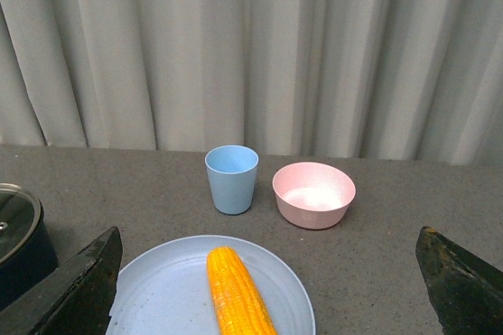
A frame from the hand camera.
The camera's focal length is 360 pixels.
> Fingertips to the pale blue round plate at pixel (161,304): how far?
13.6 inches
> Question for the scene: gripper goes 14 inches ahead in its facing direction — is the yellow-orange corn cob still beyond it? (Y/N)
N
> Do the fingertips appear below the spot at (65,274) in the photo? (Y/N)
N
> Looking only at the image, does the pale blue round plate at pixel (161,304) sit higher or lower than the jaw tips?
lower
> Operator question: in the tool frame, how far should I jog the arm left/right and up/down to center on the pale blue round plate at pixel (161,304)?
left: 3.5 inches, then down: 10.9 inches
